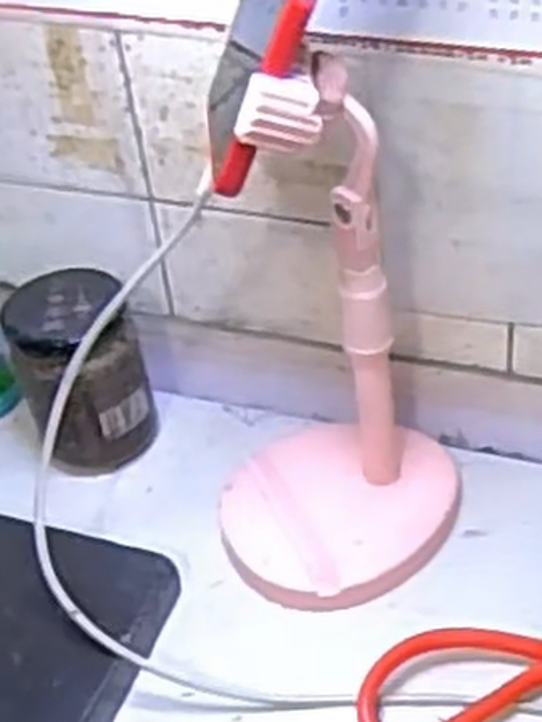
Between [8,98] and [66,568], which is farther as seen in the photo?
[8,98]

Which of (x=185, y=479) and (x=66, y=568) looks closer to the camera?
(x=66, y=568)

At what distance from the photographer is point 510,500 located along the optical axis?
2.041 feet

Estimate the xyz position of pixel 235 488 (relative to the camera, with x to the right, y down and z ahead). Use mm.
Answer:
(-19, 69, 632)

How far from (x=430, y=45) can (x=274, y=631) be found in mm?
290

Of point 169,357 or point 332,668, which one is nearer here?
point 332,668

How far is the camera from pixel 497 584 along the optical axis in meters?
0.58

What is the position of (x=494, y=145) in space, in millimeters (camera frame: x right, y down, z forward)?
(106, -102, 551)

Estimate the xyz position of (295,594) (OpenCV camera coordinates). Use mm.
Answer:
(12, 117, 582)

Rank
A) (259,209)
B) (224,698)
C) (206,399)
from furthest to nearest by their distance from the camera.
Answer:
(206,399) → (259,209) → (224,698)

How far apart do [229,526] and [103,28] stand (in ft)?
0.86

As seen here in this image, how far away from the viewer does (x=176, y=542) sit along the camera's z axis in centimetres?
63.2

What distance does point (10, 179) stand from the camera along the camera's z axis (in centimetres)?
68.7

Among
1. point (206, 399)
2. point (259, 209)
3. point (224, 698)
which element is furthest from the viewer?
point (206, 399)

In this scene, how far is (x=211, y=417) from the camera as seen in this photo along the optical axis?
703mm

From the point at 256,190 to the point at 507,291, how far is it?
0.473 feet

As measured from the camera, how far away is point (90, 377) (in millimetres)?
630

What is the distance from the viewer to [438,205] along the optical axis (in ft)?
1.92

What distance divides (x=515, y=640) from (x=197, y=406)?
0.833 ft

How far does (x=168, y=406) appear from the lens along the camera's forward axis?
709mm

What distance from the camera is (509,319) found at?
2.017 feet

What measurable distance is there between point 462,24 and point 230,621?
0.31m

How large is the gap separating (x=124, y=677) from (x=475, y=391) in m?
0.25
